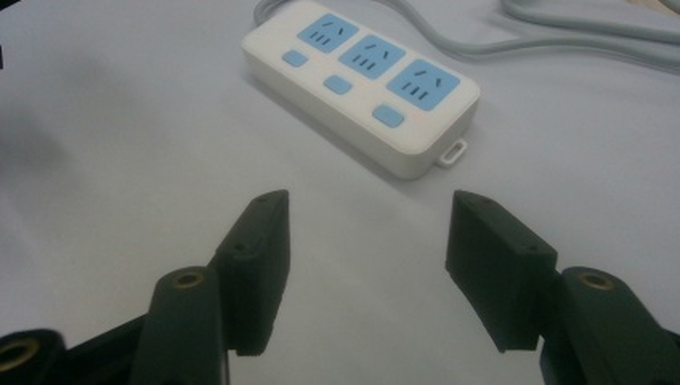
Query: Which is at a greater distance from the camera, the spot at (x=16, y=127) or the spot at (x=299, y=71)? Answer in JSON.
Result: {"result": "spot at (x=16, y=127)"}
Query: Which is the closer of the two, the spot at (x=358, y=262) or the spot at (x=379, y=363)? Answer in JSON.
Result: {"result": "spot at (x=379, y=363)"}
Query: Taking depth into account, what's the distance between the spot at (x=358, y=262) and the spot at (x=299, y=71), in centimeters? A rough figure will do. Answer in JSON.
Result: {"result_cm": 13}
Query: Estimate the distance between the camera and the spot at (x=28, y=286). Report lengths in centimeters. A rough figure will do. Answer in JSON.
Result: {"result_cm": 21}
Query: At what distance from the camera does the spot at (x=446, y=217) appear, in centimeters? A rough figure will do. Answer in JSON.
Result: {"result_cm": 20}
